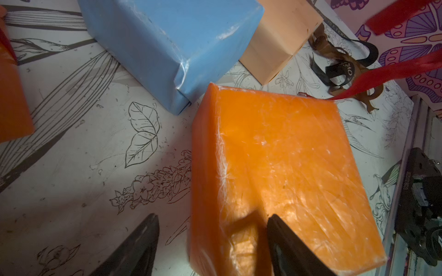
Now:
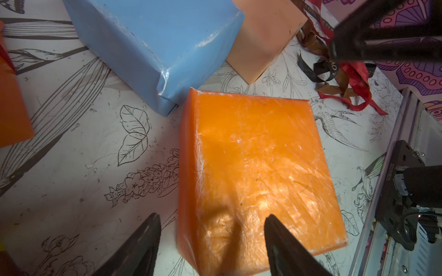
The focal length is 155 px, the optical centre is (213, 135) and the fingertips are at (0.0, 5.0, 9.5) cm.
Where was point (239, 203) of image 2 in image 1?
[265, 214]
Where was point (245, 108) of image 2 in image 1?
[268, 107]
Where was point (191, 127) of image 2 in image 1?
[211, 126]
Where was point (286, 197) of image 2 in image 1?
[316, 207]
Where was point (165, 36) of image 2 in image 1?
[184, 25]
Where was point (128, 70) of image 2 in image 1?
[141, 62]
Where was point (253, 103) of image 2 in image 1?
[277, 101]
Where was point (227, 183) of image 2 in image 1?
[252, 190]
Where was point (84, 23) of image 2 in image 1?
[95, 11]
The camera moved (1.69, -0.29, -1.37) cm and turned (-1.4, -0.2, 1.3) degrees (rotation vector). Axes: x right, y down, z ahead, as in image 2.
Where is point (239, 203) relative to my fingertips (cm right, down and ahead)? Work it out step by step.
In image 1: (265, 214)
Lens distortion: small
Without the rotation = (265, 214) rotated by (1.4, 0.2, -1.3) degrees = (267, 208)
Parallax in x = 267 − 239 = 28 px
Pixels from centre = 267 − 213 = 54 px
Depth = (focal length × move right − pixels from centre × move ahead) ÷ parallax = (155 × 1.69 − 54 × (-1.37)) ÷ 28 = (261.95 − (-73.98)) ÷ 28 = 335.93 ÷ 28 = 12.0 cm
Right of the camera ≈ 2.0 cm
Down from the camera ≈ 4.9 cm
From the fingertips = (right, down, depth) − fingertips = (2.0, 4.9, 12.0) − (0.0, 5.0, 9.5) = (2.0, -0.1, 2.5) cm
Would the fingertips close on that exact spot? no
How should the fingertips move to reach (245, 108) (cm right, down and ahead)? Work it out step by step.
In image 1: (268, 107)
Lens distortion: small
Without the rotation = (268, 107) rotated by (1.4, 0.2, -1.3) degrees = (268, 102)
Parallax in x = 268 − 245 = 23 px
Pixels from centre = 268 − 213 = 55 px
Depth = (focal length × move right − pixels from centre × move ahead) ÷ parallax = (155 × 1.69 − 55 × (-1.37)) ÷ 23 = (261.95 − (-75.35)) ÷ 23 = 337.3 ÷ 23 = 14.7 cm
Right of the camera ≈ 3.0 cm
Down from the camera ≈ -2.4 cm
From the fingertips = (right, down, depth) − fingertips = (3.0, -2.4, 14.7) − (0.0, 5.0, 9.5) = (3.0, -7.4, 5.2) cm
Would the fingertips close on that exact spot? no
